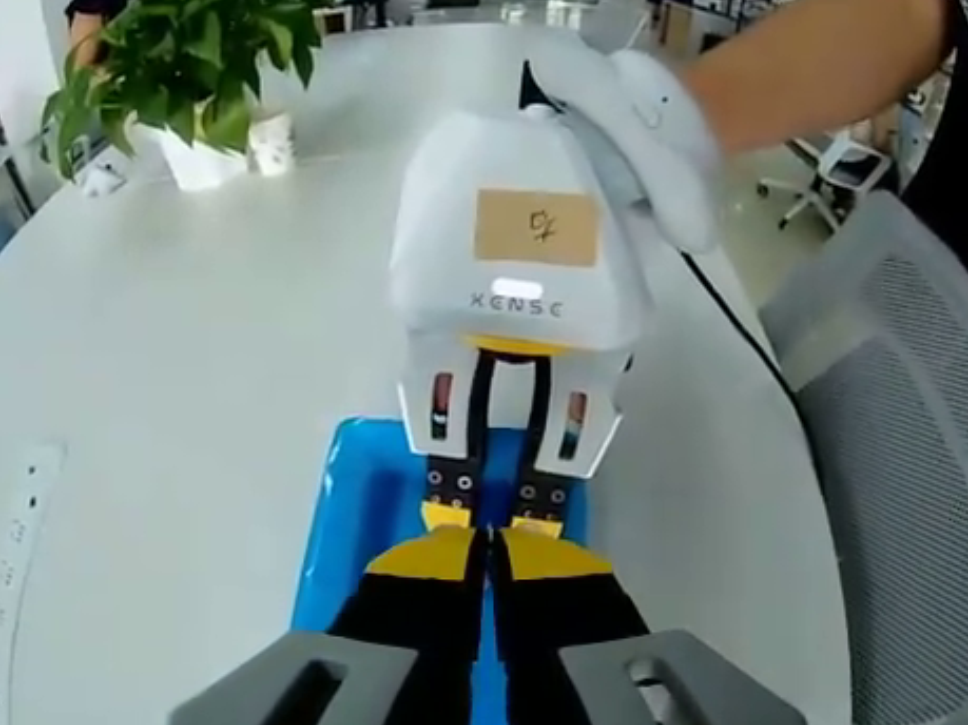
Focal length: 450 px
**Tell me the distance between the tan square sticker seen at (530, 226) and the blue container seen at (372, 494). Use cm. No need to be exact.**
20

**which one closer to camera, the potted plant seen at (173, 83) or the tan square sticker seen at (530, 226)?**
tan square sticker

